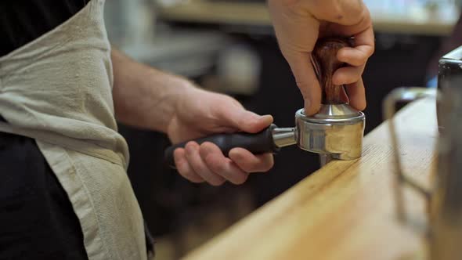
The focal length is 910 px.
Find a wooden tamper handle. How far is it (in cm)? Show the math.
Location: (329, 67)
Endpoints: (328, 37), (330, 103)
Size in the image = √((330 − 328)² + (103 − 37)²) = 66 px
True size ≈ 6.5 cm
Depth = focal length × true size / size in the image = 910 × 6.5 / 66 = 89.6 cm
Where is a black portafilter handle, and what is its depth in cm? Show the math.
Location: (232, 142)
Endpoints: (164, 152), (272, 139)
Size in the image = √((272 − 164)² + (152 − 139)²) = 109 px
True size ≈ 11.7 cm
Depth = focal length × true size / size in the image = 910 × 11.7 / 109 = 97.7 cm
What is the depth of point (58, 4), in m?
0.957
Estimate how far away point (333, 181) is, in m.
0.811
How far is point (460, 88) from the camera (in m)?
0.649
